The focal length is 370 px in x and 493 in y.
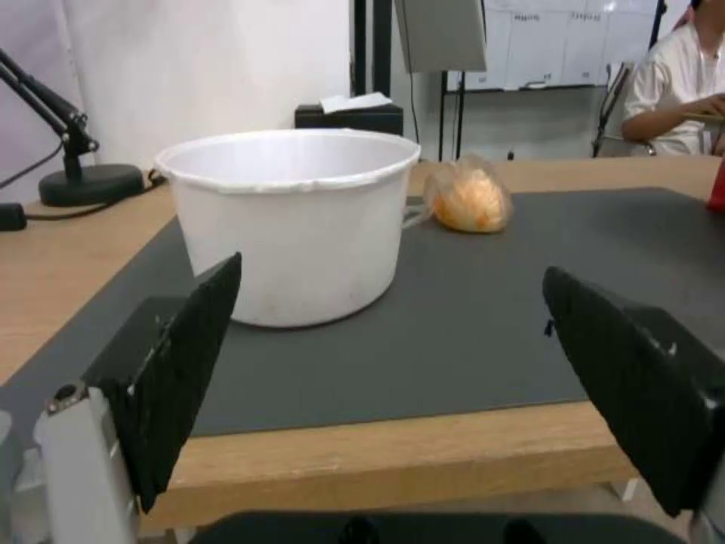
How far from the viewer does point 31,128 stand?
2.265 ft

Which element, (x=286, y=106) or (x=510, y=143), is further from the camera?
(x=510, y=143)

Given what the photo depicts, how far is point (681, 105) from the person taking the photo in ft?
5.376

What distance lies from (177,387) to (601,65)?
3541 millimetres

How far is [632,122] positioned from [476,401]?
206.6cm

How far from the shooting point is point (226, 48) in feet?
2.372

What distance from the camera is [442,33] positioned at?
5.718 feet

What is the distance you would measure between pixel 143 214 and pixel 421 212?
0.401 meters

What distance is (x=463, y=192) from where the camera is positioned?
0.433m

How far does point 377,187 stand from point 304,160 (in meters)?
0.187

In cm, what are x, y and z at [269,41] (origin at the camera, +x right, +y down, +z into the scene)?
(-18.6, -35.0, 72.9)

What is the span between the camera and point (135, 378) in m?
0.075

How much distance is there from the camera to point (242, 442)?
8.46 inches

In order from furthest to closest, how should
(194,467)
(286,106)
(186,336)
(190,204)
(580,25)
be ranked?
(580,25), (286,106), (190,204), (194,467), (186,336)

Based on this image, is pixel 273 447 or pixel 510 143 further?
pixel 510 143

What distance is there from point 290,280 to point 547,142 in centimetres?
334.3

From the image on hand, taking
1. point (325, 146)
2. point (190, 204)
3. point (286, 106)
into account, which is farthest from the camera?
point (286, 106)

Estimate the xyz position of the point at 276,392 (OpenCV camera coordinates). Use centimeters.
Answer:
(-5.7, 5.8, 24.2)

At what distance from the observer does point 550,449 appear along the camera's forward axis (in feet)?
0.679

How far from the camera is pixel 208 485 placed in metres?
0.195

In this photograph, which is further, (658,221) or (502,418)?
(658,221)

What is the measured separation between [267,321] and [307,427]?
88 millimetres

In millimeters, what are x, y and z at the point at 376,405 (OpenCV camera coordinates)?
(9, 63, 235)
